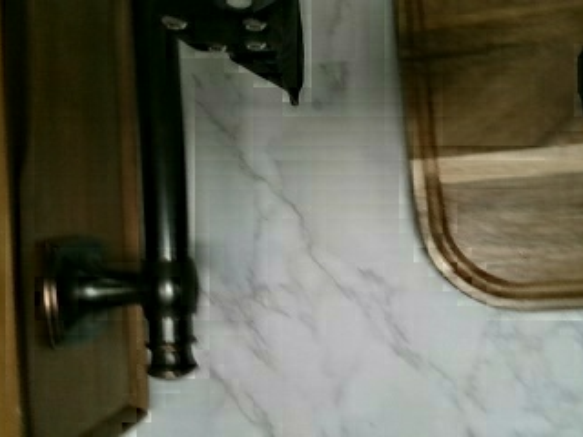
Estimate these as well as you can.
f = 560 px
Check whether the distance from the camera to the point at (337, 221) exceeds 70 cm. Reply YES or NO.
NO.
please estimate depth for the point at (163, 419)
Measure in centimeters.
About 36 cm from the camera.
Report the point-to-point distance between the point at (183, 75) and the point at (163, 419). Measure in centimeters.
Roughly 22 cm.
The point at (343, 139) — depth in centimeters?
34 cm.
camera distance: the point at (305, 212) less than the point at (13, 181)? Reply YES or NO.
NO.
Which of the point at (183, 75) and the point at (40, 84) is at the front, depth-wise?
The point at (40, 84).
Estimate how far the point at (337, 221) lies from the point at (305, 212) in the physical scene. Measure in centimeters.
About 2 cm, straight-line.
